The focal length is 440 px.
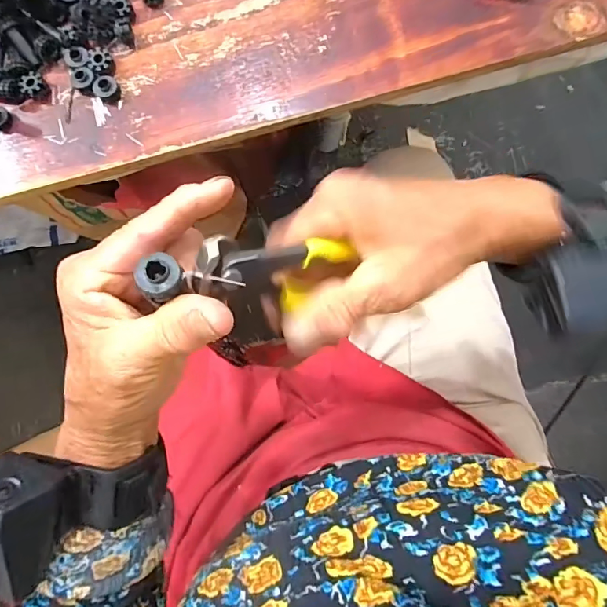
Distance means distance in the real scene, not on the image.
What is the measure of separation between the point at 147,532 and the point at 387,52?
371 millimetres

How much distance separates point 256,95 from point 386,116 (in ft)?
2.680

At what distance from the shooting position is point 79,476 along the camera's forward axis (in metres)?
0.235

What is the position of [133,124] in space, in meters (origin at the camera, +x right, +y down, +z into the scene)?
(-0.135, -0.144, 0.330)

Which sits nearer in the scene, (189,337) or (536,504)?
(189,337)

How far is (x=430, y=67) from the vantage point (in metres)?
0.332

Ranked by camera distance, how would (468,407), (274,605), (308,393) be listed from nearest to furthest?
(274,605)
(468,407)
(308,393)

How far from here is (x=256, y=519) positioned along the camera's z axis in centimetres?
31.0

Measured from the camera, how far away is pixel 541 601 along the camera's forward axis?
20.6 centimetres

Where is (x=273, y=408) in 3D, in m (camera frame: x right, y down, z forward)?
(-0.032, 0.106, 0.475)

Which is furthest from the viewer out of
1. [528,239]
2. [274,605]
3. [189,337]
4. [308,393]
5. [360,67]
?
[308,393]

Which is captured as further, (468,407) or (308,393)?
(308,393)

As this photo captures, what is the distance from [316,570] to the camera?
0.776 ft

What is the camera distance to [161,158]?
13.29 inches

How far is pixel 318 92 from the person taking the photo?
0.332 metres

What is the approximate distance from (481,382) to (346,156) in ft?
2.532

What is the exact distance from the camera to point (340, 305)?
0.699 feet

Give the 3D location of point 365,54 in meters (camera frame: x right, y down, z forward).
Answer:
(0.050, -0.201, 0.333)

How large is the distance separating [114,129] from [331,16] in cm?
19.9

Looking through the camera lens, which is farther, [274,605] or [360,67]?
[360,67]

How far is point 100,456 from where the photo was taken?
23.5cm

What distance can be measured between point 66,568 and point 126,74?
0.333 metres

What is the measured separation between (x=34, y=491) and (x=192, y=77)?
29.5cm
